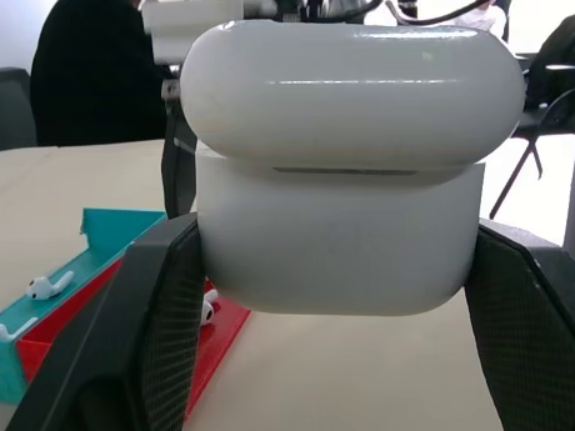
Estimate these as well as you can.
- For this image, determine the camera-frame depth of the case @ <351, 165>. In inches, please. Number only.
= 3.0
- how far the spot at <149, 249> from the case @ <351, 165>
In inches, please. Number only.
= 1.4
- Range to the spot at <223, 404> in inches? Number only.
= 9.7
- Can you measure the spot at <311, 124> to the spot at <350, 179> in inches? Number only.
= 0.5
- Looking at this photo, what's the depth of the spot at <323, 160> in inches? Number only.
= 3.0
